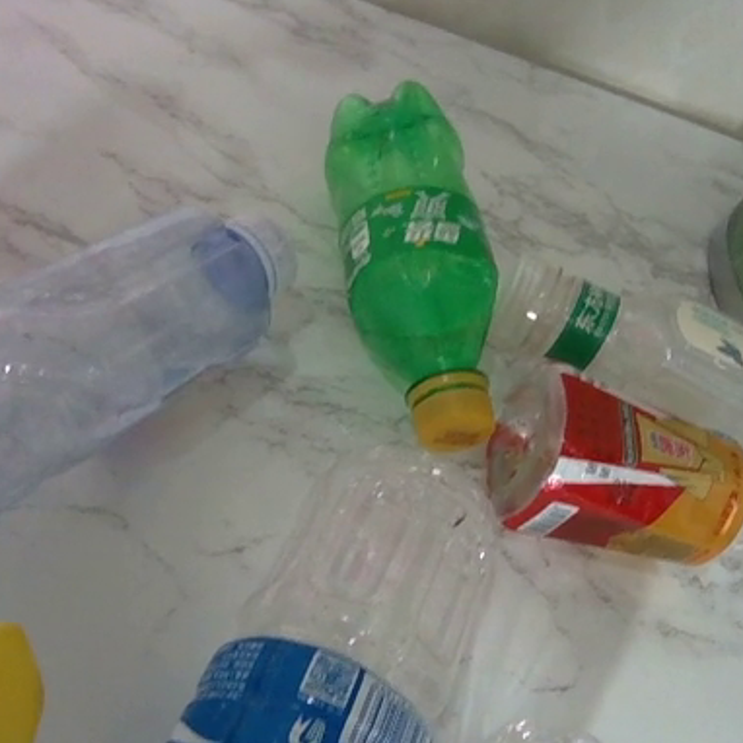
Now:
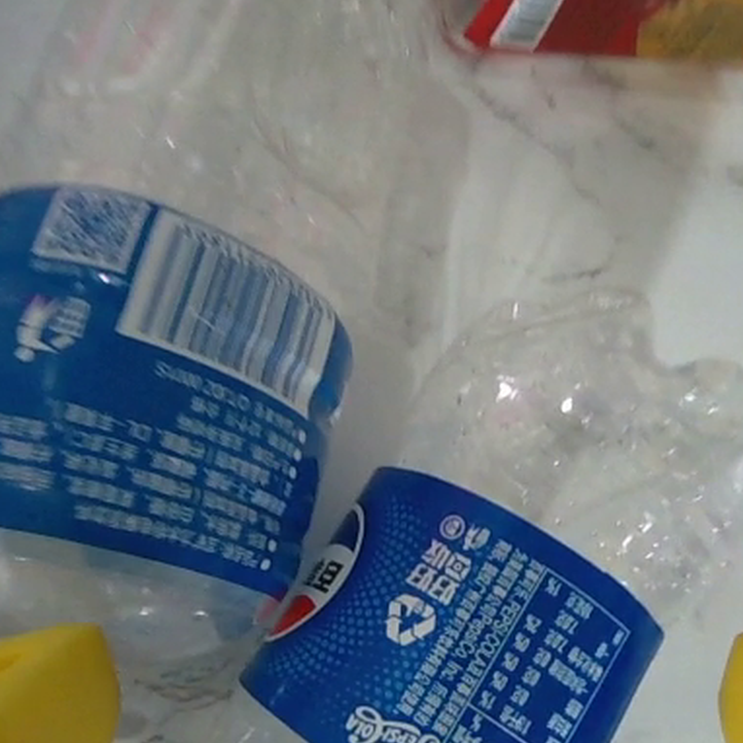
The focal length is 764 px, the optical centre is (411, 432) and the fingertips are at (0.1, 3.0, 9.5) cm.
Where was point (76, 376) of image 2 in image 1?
out of view
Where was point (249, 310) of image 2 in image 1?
[398, 734]
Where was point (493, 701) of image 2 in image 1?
out of view
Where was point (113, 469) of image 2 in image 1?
out of view
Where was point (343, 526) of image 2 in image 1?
out of view
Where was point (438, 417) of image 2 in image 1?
out of view
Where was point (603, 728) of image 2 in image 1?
out of view
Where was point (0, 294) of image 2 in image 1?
[278, 709]
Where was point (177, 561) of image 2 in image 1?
out of view
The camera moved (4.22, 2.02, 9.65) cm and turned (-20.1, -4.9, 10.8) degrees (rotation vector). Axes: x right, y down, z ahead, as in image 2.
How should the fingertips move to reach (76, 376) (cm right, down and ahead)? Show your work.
In image 1: out of view, so can't triangulate
Estimated depth ~ 9.0 cm
Right of the camera = (x - centre x) * depth / focal length = (76 - 411) * 9.0 / 764 = -3.9 cm
Down from the camera = (y - centre y) * depth / focal length = (376 - 432) * 9.0 / 764 = -0.7 cm
Offset = (right, down, depth) - fingertips = (-3.9, -0.7, 9.0) - (0.1, 3.0, 9.5) = (-4.0, -3.7, -0.5) cm
If I closed now, would that point be between the fingertips? no
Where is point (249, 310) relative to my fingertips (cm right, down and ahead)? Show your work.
In image 1: (398, 734)
Lens distortion: small
Corrected for the turn = (398, 734) rotated by (20.1, 4.9, -10.8) degrees = (491, 445)
Shift in x = 491 - 249 = 242 px
Pixels from centre = 491 - 411 = 80 px
Depth = (focal length * move right - pixels from centre * move ahead) / shift = (764 * 4.22 - 80 * 9.65) / 242 = (3224.08 - 772) / 242 = 2452.08 / 242 = 10.1 cm
Right of the camera = (x - centre x) * depth / focal length = (249 - 411) * 10.1 / 764 = -2.1 cm
Down from the camera = (y - centre y) * depth / focal length = (310 - 432) * 10.1 / 764 = -1.6 cm
Offset = (right, down, depth) - fingertips = (-2.1, -1.6, 10.1) - (0.1, 3.0, 9.5) = (-2.2, -4.6, 0.6) cm
If I closed now, would that point be between the fingertips? no
